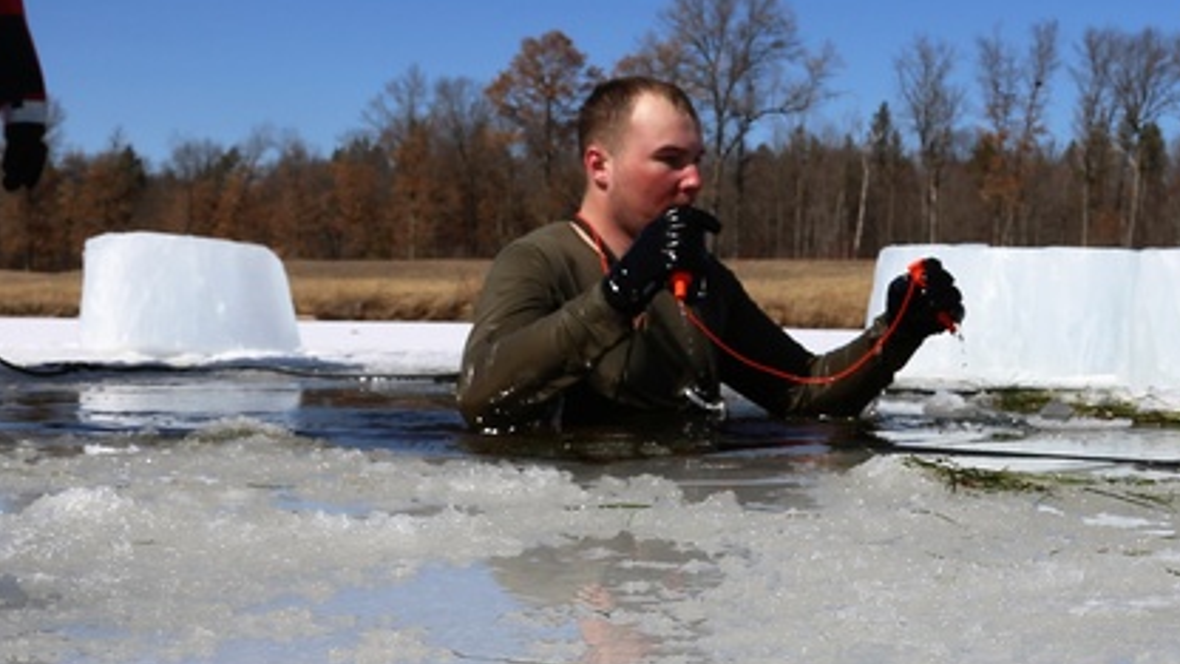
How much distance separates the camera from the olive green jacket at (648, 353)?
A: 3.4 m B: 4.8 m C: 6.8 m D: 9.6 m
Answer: B
